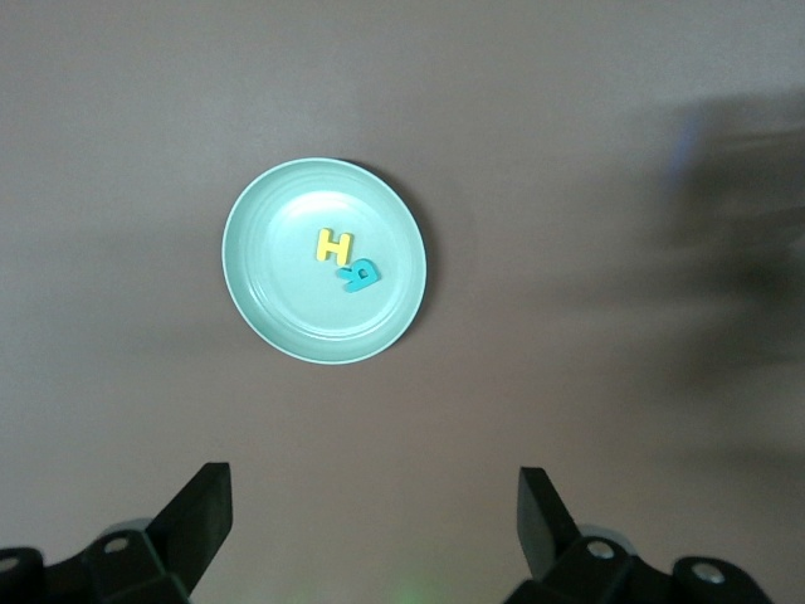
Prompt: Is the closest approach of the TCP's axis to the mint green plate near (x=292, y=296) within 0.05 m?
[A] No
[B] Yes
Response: A

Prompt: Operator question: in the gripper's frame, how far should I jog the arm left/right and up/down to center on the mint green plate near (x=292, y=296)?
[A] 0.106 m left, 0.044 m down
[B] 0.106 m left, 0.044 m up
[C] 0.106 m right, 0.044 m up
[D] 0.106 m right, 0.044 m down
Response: B

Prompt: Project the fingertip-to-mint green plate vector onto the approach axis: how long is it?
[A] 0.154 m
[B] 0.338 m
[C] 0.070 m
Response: B

